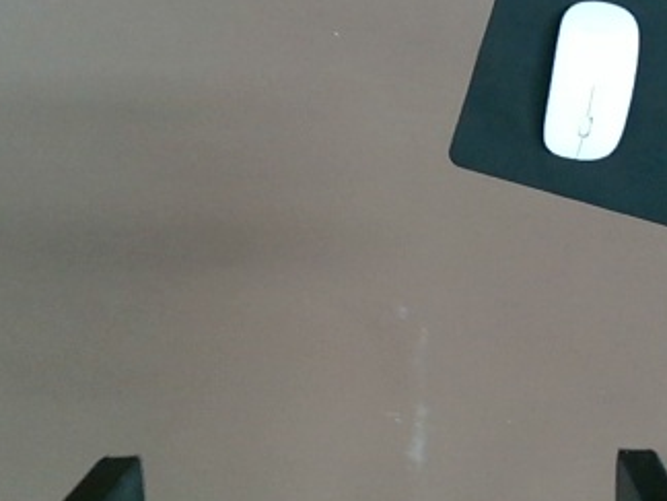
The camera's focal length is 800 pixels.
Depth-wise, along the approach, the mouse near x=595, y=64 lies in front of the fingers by 40.0 cm.
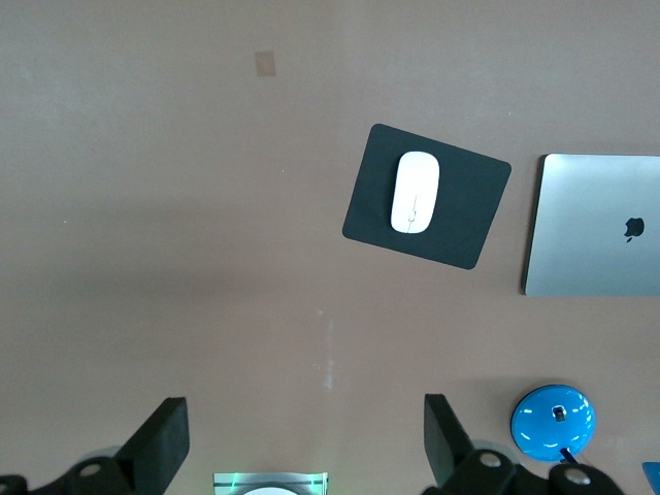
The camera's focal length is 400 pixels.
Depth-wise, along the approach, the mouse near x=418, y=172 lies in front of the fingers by 38.3 cm.
